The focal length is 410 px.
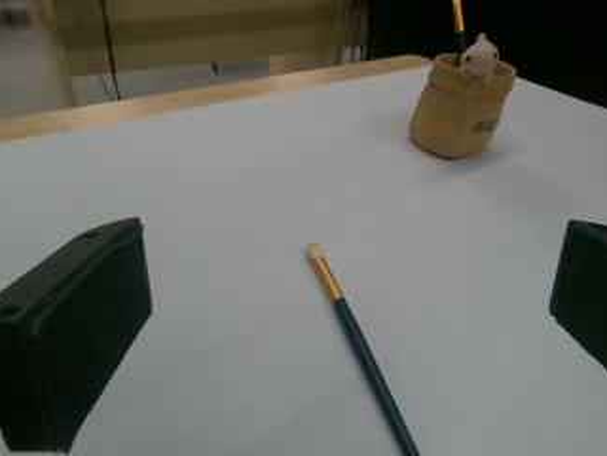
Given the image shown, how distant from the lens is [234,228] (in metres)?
0.275

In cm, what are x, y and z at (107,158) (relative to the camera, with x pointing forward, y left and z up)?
(33.0, 15.8, 5.6)

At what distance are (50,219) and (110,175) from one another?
6.0 centimetres

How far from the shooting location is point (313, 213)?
0.297 meters

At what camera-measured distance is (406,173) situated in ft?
1.160

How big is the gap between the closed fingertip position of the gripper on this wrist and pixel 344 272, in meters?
0.141

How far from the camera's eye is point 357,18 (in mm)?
1826

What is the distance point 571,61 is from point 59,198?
1070mm

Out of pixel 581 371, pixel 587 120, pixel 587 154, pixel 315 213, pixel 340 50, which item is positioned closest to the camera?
pixel 581 371

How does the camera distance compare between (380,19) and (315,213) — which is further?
(380,19)

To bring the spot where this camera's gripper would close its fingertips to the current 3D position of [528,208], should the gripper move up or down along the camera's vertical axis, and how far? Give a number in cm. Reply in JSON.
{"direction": "up", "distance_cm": 2.2}

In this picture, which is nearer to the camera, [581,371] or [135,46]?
[581,371]

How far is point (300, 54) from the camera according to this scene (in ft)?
6.435

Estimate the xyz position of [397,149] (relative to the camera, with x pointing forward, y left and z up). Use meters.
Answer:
(0.389, -0.089, 0.074)

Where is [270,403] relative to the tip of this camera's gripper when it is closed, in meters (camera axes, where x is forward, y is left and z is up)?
(0.070, 0.026, -0.071)

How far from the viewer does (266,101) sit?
453 mm

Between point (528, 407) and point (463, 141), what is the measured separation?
24.2 cm

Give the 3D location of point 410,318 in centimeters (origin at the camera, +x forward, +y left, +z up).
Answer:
(22.8, -5.9, -5.0)

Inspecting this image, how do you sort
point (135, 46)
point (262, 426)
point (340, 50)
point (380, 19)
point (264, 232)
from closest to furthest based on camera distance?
point (262, 426) < point (264, 232) < point (135, 46) < point (380, 19) < point (340, 50)

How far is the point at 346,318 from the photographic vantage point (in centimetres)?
21.6

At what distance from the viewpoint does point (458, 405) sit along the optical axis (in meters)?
0.189

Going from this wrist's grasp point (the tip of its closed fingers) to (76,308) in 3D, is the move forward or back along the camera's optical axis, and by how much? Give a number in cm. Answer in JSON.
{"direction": "back", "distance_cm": 4.6}

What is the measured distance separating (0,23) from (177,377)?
3754mm

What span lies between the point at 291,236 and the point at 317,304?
0.060 meters

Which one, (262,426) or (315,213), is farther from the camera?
(315,213)

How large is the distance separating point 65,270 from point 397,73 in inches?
22.69

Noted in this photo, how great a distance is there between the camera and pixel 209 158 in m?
0.346
